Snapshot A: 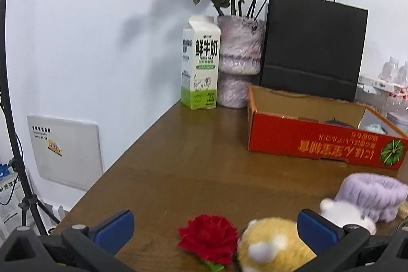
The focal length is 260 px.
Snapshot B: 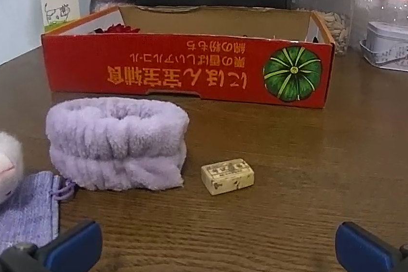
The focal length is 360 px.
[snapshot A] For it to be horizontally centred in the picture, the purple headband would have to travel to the left.
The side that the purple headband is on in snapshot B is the left.
